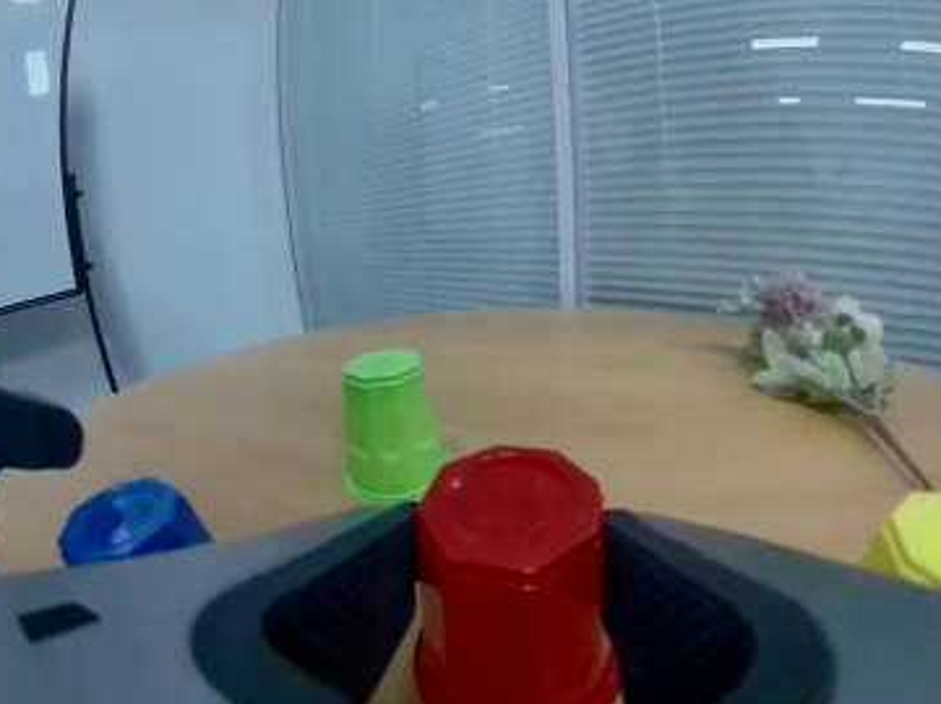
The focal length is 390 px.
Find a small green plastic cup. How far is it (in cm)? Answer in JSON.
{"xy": [394, 449], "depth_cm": 21.4}
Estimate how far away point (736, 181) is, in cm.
54.8
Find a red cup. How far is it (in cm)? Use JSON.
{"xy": [517, 668], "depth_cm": 7.9}
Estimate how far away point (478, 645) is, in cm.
7.9
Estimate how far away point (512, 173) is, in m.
0.761
